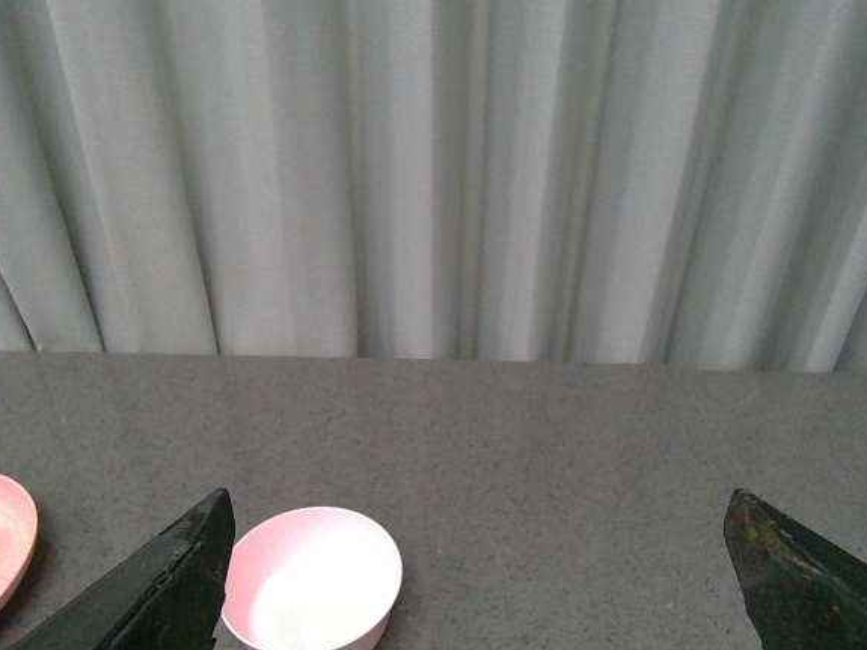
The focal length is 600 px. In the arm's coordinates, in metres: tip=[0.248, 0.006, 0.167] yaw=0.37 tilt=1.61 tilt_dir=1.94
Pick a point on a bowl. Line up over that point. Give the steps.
Bowl: pixel (312, 590)
Spot straight below the gripper: below the image
Gap right in the image ~ -0.091 m
Gap up in the image ~ 0.234 m
Image right, in the arm's axes = (cos(yaw), sin(yaw)) = (cos(0.37), sin(0.37)) = (0.932, 0.362)
Image up, in the arm's axes = (-sin(yaw), cos(yaw)) = (-0.362, 0.932)
Move = gap right * image right + gap up * image up = -0.091 * (0.932, 0.362) + 0.234 * (-0.362, 0.932) = (-0.170, 0.185) m
Target = tip + move = (0.248, 0.006) + (-0.170, 0.185) = (0.078, 0.191) m
Length of the move = sqrt((-0.170)**2 + 0.185**2) = 0.251 m
Lined up to begin with (within 0.02 m)? 0.251 >= 0.02, so no
